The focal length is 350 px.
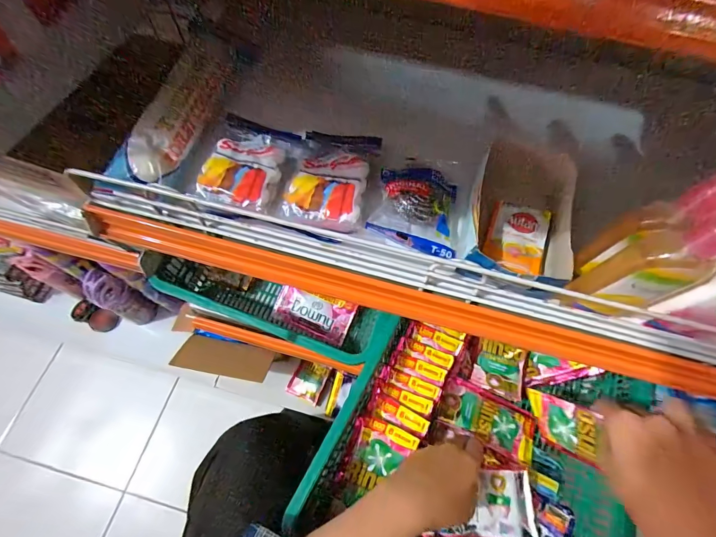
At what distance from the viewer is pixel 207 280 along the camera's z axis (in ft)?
1.765

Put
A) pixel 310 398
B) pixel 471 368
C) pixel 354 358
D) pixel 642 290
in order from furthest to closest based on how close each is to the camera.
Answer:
pixel 310 398 → pixel 471 368 → pixel 354 358 → pixel 642 290

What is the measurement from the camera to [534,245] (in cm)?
29.9

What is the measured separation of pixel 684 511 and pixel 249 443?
38.4 centimetres

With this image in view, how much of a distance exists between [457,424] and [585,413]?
0.147m

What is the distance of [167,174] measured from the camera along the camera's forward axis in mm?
296

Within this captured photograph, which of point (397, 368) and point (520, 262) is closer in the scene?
point (520, 262)

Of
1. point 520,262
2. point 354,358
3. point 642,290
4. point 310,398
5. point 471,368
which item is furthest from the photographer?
point 310,398

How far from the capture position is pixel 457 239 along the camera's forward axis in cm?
31.4

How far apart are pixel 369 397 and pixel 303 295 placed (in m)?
0.177

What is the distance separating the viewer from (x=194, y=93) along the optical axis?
1.079 ft

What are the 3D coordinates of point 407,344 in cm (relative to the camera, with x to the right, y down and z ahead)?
(6.4, 9.9, 45.8)

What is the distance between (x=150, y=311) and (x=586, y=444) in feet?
2.636

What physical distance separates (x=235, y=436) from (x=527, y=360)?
36.3cm

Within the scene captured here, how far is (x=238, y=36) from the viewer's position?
35.6 cm

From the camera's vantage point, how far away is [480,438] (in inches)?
17.53

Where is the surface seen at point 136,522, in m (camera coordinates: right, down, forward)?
(-0.723, 0.830, 1.161)

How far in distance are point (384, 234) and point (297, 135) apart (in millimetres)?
137

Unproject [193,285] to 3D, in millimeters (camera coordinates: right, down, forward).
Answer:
(-243, 26, 526)

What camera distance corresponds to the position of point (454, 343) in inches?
18.23

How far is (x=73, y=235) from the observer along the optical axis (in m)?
0.405

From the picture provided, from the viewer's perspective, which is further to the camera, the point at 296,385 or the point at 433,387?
the point at 296,385

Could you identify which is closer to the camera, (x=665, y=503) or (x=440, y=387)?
(x=665, y=503)
